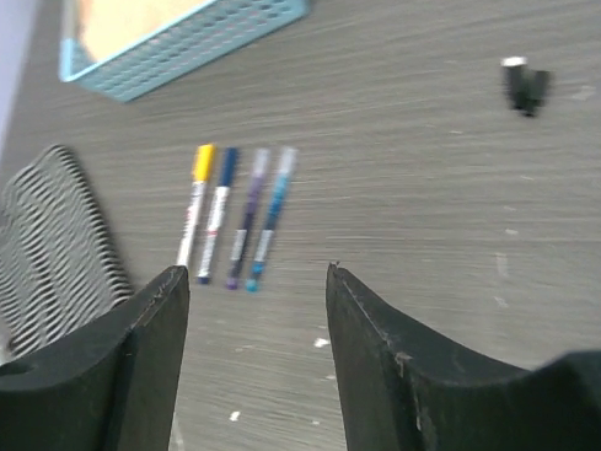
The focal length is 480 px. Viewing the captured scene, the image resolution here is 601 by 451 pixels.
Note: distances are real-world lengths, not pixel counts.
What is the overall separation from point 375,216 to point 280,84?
0.18m

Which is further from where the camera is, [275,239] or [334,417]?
[275,239]

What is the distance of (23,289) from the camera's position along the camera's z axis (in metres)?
0.59

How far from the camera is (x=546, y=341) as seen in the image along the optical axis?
33.7cm

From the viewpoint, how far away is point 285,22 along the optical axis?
49.7 cm

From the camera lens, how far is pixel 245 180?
0.48 metres

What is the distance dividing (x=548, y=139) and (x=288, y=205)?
0.22 m

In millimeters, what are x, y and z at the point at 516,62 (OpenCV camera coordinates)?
(164, -124, 376)

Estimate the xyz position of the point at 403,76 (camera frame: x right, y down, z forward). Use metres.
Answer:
(0.090, -0.131, 0.429)

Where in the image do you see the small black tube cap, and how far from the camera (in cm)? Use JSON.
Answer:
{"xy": [531, 85], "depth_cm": 36.6}

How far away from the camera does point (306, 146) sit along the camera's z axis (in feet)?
1.50

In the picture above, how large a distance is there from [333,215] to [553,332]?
18.6cm

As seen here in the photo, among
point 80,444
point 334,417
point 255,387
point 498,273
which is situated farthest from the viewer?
point 255,387

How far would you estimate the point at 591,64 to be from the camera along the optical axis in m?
0.36

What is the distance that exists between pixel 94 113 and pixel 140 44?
0.18 m

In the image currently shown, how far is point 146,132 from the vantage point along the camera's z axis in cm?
56.8

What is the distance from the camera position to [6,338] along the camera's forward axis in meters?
0.60

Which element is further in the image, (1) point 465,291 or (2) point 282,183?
(2) point 282,183
